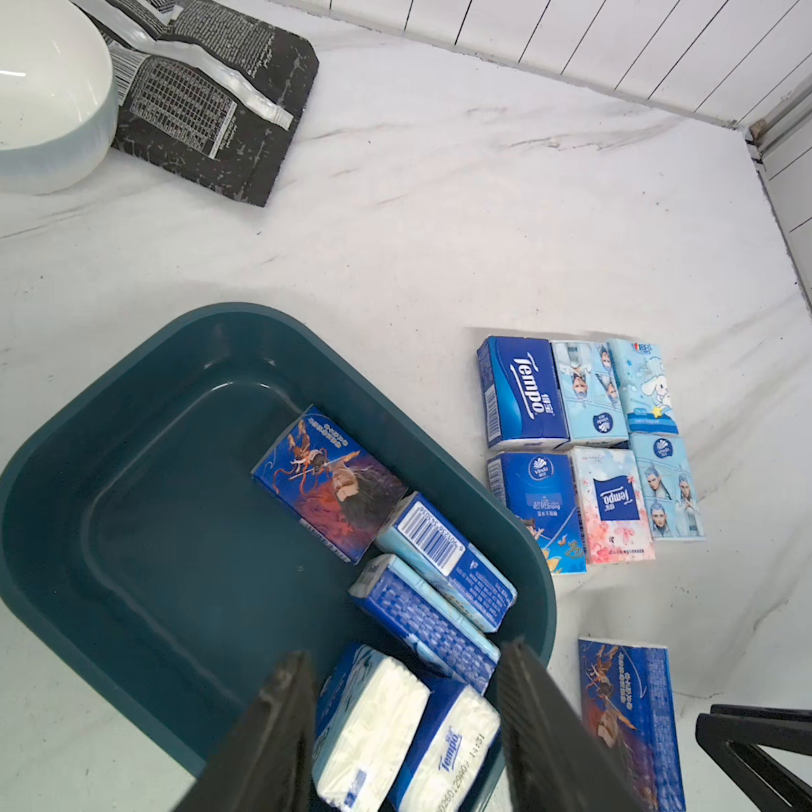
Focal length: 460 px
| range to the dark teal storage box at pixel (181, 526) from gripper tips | 7.5 in |
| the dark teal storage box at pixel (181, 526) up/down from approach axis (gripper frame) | 3.1 in down |
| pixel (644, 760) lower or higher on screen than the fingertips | lower |
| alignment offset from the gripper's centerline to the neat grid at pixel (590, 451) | 5.3 in to the right / 3.2 in down |
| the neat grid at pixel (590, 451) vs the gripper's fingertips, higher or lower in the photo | higher |
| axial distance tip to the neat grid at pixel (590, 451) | 8.2 in |
